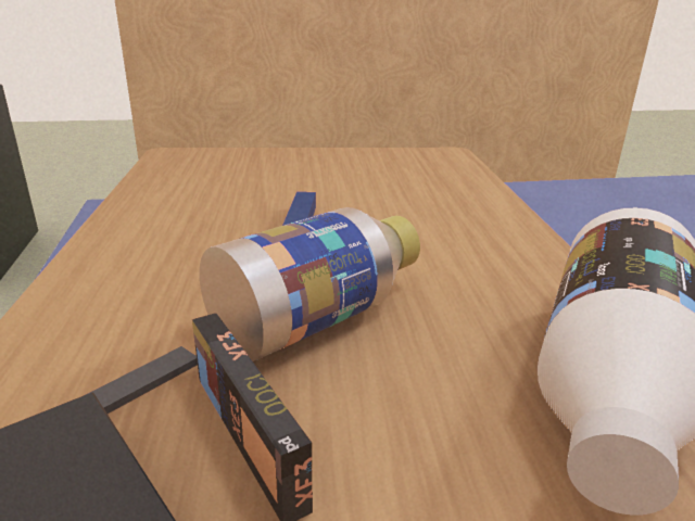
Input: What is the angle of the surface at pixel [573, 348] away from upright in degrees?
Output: 32
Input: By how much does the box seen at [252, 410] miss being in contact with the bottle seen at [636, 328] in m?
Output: 0.08
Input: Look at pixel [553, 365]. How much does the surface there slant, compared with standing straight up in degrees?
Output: 10
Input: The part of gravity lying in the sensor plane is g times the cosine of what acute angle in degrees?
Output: 27
